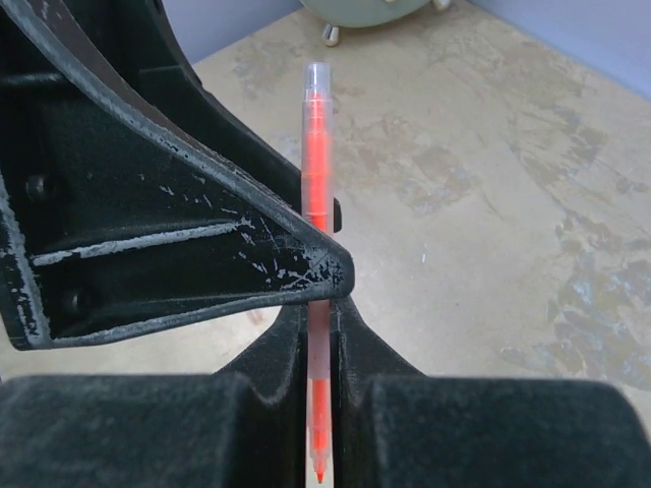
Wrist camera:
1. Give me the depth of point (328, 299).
Roughly 12.5 cm.
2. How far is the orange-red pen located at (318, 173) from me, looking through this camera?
Roughly 13.6 cm.
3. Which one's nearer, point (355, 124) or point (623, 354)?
Point (623, 354).
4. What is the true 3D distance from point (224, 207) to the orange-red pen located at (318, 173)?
Roughly 3.6 cm.
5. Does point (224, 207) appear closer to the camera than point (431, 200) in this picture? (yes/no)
Yes.
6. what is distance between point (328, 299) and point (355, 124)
Roughly 41.6 cm.
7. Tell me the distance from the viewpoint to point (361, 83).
Roughly 54.5 cm.
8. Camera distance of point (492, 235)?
Roughly 41.8 cm.
